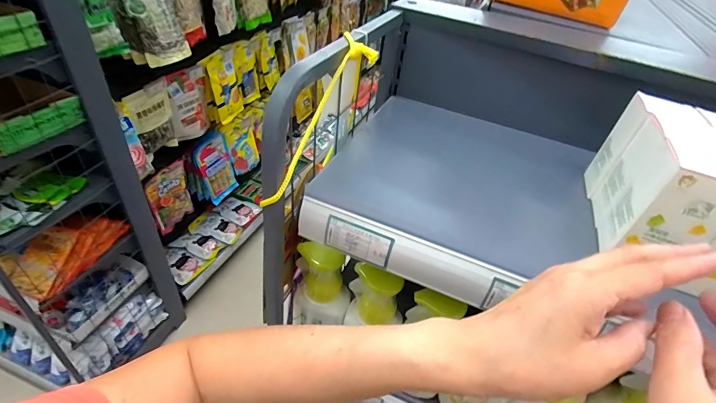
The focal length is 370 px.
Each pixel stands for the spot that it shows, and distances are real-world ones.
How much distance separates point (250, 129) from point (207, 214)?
453 millimetres

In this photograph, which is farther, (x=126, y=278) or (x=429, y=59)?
(x=126, y=278)

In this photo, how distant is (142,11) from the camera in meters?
1.065

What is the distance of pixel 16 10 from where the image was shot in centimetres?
75.4

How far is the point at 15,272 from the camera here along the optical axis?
35.96 inches

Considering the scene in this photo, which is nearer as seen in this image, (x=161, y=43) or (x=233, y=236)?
(x=161, y=43)

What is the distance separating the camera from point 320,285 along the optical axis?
464 mm

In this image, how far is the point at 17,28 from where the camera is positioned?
0.729 meters

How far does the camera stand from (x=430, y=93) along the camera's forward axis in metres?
0.607

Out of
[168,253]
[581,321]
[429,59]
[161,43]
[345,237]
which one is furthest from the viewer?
[168,253]

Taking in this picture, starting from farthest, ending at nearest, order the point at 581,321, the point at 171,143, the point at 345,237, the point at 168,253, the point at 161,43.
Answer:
the point at 168,253 > the point at 171,143 > the point at 161,43 > the point at 345,237 > the point at 581,321

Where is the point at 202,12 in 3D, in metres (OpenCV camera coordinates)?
(-0.534, -0.650, 1.275)

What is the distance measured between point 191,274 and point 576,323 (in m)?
1.510

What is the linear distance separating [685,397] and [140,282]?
4.459 feet

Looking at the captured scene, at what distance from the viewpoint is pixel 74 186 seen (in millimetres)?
921

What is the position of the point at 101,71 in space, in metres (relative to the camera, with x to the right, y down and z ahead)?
(-0.707, -0.358, 1.020)

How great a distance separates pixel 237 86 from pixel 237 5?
0.295 m

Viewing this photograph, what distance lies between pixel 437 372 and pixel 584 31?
52.1 centimetres

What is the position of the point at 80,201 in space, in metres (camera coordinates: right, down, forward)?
(-0.705, -0.001, 0.941)

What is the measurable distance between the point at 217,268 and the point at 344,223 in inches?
54.80

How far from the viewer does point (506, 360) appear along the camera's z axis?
7.82 inches

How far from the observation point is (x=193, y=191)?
1576mm

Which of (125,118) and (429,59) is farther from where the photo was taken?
(125,118)
